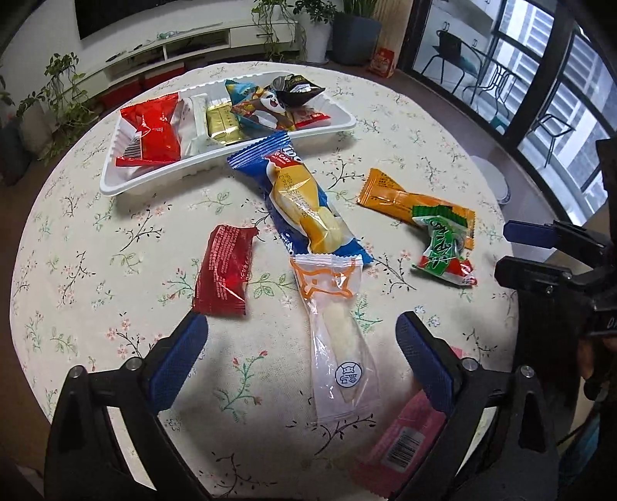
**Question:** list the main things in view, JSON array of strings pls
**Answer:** ["round table with floral cloth", "white tray with snack packets", "red packets", "blue and yellow packet", "clear packet with a pale bar", "orange packet", "green and red packet", "pink packet", "gripper jaws", "potted plants", "glass door", "chairs"]

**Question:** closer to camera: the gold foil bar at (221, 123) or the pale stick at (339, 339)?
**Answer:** pale stick

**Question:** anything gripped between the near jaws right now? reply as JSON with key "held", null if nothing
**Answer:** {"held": null}

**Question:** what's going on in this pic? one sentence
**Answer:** Open gripper jaws are over a round table with a floral cloth, where wrapped snacks are scattered around and a white tray at the back holds more of them.

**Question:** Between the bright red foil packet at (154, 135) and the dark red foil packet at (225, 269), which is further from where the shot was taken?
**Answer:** bright red foil packet

